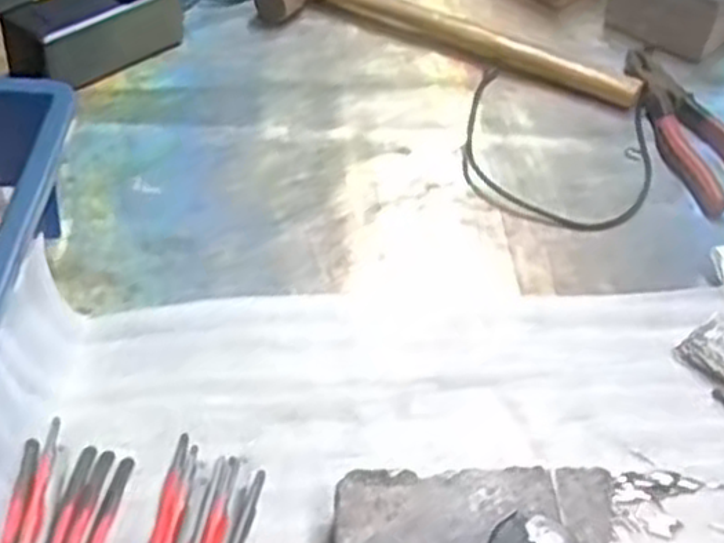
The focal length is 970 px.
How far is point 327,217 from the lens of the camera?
2.104ft

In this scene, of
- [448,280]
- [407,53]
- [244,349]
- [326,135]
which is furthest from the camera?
[407,53]

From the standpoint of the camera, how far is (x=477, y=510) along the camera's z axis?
1.423ft

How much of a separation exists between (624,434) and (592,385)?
0.116 feet

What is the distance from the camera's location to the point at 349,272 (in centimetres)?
60.6

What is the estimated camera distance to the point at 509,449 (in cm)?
50.9

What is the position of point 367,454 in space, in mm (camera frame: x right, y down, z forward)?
(3, 92, 497)

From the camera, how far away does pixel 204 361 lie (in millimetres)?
529

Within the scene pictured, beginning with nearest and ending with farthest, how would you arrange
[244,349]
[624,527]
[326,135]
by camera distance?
[624,527] → [244,349] → [326,135]

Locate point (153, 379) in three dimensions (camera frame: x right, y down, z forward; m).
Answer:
(-0.108, 0.056, 0.520)

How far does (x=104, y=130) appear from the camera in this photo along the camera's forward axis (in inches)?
27.06

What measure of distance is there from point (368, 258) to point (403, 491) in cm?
20.5

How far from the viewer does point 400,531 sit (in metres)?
0.426

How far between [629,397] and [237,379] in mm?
216

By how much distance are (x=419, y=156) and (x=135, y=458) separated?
30.3cm

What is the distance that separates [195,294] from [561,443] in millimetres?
233

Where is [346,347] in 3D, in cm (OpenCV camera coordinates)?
(-0.8, 4.3, 55.1)

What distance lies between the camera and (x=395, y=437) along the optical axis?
50.5cm

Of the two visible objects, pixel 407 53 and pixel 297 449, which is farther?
pixel 407 53

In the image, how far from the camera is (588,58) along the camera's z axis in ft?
2.751

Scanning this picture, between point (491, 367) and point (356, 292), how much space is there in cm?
9.8

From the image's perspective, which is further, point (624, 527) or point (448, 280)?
point (448, 280)
